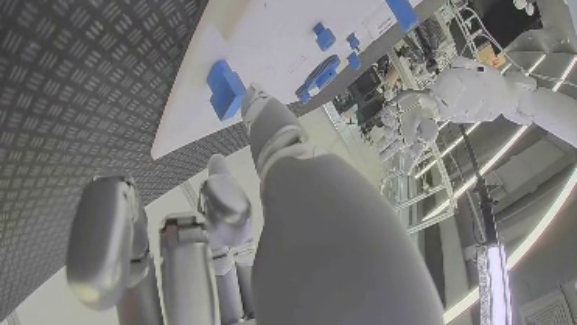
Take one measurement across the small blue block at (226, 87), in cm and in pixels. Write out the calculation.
Actual size ≈ 1.9 cm
Edges: (212, 95), (240, 81)
Apparent size = sqrt((240 - 212)^2 + (95 - 81)^2) = 31 px
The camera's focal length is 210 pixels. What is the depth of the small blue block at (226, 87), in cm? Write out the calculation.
Depth = focal length * actual size / apparent size = 210 * 1.9 / 31 = 12.9 cm
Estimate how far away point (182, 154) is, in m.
0.23
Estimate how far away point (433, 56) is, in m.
0.67
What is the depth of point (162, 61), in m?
0.10
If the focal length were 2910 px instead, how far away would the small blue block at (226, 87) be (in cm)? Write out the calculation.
Depth = focal length * actual size / apparent size = 2910 * 1.9 / 31 = 178.4 cm
